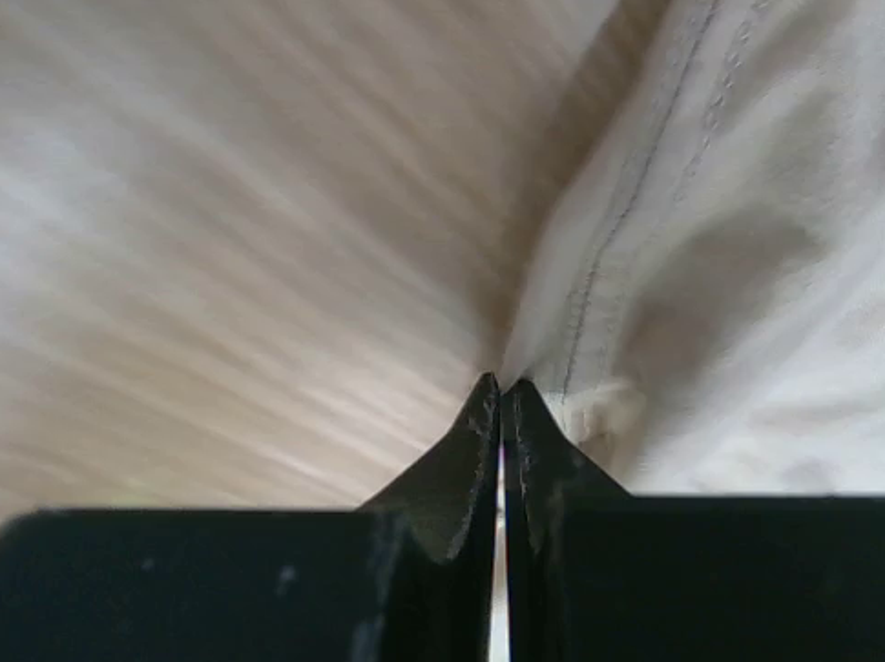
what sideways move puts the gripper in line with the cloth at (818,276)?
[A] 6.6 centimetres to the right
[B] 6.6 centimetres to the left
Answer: [A] 6.6 centimetres to the right
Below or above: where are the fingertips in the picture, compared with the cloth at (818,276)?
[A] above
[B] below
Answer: [B] below
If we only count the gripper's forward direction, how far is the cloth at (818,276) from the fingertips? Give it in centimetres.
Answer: 1.9 centimetres.
